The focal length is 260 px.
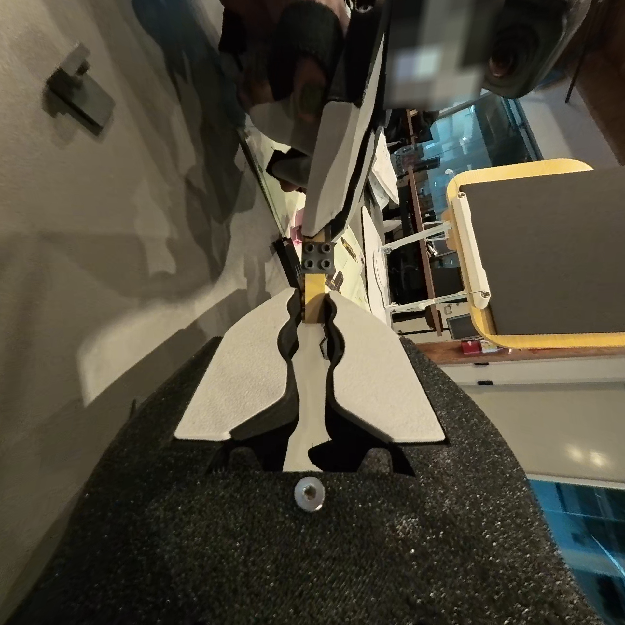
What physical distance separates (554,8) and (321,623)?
0.23 metres

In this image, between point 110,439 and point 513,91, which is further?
point 513,91

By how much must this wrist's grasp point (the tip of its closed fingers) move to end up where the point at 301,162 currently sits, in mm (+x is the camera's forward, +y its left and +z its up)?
(21, 7, 84)

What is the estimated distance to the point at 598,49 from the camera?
3.60 meters

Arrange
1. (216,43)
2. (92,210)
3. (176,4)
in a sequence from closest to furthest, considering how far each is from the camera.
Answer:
(92,210) < (176,4) < (216,43)

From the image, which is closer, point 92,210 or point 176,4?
point 92,210

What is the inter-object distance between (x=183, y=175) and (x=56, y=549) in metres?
0.15

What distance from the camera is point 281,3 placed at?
127 millimetres

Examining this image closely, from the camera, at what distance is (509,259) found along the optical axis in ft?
1.36

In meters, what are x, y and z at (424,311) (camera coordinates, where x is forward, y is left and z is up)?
(1.940, -0.832, 0.011)

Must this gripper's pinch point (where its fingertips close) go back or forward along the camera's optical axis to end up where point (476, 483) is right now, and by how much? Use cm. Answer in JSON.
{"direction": "back", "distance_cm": 8.8}

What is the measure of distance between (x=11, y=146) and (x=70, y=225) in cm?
2.4

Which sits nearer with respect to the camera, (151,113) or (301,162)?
(151,113)

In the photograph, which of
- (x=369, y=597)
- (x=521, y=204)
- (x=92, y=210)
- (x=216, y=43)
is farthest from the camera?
(x=521, y=204)

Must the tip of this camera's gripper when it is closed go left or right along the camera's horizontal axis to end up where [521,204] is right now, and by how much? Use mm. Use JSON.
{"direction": "right", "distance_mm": 354}

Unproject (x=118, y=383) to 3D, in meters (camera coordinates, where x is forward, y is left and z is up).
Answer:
(0.092, 0.068, -0.025)

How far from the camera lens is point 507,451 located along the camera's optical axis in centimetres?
6.1

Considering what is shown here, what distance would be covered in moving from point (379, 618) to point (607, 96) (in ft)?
19.15

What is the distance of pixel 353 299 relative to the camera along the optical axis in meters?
0.35

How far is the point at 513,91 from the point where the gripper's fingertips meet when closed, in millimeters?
166

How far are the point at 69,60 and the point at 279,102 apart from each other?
0.258ft

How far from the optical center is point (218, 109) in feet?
0.54

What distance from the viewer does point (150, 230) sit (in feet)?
0.37

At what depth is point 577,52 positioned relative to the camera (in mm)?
3692

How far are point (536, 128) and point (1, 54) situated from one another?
5633mm

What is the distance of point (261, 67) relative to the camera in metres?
0.15

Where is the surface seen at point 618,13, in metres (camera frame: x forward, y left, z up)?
(3.193, -3.728, 3.640)
